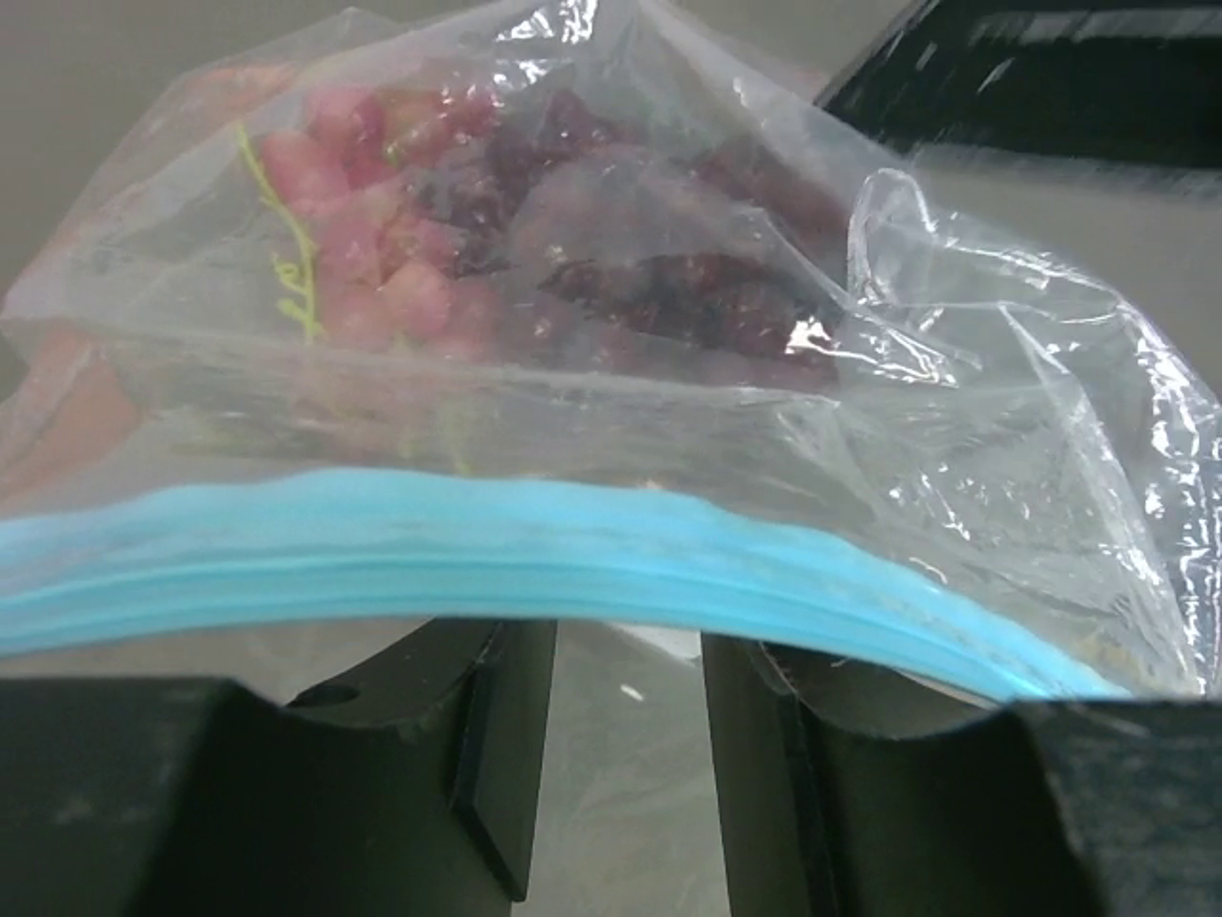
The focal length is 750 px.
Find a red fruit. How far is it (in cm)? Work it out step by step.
Position in the image: (302, 170)
Edges: (278, 193), (324, 148)
Apparent size = sqrt((324 - 278)^2 + (193 - 148)^2) = 64 px
Physical size: about 2.2 cm
Depth = focal length * physical size / apparent size = 750 * 2.2 / 64 = 25.8 cm
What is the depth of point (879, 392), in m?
0.263
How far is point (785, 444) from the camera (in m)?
0.251
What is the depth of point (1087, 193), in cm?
31.2
